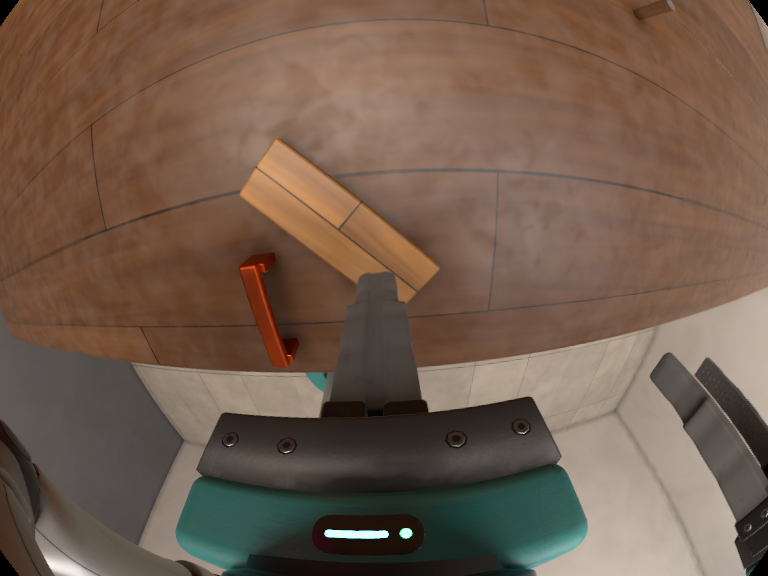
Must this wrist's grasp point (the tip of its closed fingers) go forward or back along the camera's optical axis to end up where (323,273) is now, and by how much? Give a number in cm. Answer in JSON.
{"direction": "forward", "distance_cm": 8.6}

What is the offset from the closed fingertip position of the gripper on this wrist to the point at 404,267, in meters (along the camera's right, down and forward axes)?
(0.021, -0.016, 0.072)

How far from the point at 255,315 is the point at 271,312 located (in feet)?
0.05

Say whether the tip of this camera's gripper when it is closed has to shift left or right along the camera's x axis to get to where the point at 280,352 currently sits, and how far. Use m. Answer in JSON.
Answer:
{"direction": "left", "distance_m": 0.094}

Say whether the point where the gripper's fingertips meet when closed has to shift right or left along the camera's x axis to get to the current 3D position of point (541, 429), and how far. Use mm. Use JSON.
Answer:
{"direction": "right", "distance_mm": 39}

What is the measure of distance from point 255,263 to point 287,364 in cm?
10.5

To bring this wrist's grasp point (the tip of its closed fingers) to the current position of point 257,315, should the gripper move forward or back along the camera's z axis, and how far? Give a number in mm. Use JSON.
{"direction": "forward", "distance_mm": 62}

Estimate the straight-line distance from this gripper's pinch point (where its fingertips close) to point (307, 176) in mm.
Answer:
110

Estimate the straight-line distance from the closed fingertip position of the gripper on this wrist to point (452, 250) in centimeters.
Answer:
10.7

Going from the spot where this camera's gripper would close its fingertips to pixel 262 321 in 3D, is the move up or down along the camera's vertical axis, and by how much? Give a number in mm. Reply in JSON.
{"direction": "down", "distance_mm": 32}

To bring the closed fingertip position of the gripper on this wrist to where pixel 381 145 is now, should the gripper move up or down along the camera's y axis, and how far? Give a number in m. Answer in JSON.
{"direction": "up", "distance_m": 0.113}

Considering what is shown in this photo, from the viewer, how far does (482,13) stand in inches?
5.84

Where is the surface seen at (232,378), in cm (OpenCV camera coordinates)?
(-81.6, 48.7, 130.3)

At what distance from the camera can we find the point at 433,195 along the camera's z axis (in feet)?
0.74

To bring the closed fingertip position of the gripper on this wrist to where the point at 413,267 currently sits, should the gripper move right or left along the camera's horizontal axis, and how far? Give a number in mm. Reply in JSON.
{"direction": "right", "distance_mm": 29}

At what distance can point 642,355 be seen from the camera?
135.8cm

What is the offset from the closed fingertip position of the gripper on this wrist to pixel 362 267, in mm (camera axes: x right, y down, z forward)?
(-15, -16, 71)

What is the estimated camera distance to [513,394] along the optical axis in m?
1.39

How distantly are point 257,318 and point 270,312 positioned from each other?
1.4 cm

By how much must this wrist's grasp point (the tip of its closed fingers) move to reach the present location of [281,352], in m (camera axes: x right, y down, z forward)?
(-0.093, 0.063, 0.081)
